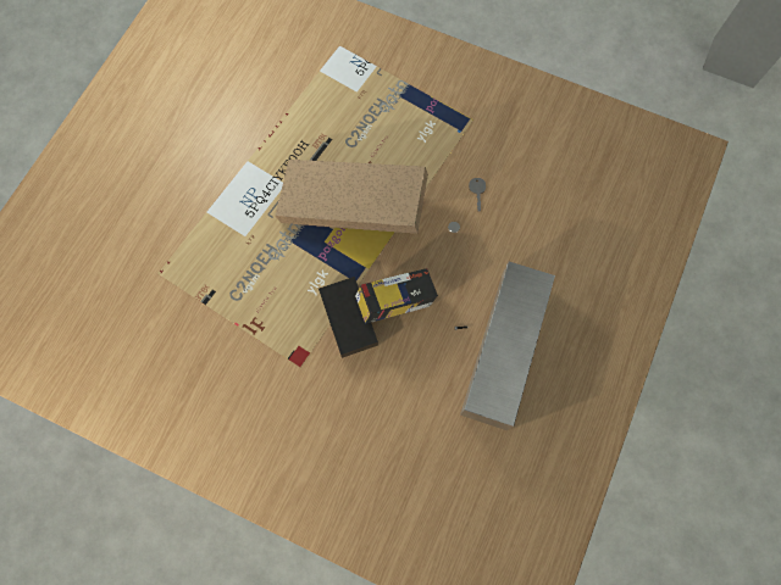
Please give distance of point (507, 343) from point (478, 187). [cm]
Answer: 28
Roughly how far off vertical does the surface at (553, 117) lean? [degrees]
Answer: 90
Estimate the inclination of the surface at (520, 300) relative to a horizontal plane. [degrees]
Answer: 0
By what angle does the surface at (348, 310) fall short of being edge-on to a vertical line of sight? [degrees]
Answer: 90
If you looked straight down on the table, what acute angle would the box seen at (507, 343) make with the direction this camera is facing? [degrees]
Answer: 19
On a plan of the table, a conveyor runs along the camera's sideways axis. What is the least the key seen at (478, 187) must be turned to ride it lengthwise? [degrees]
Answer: 89
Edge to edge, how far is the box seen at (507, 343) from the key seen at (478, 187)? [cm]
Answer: 11
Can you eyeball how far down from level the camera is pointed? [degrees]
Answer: 72
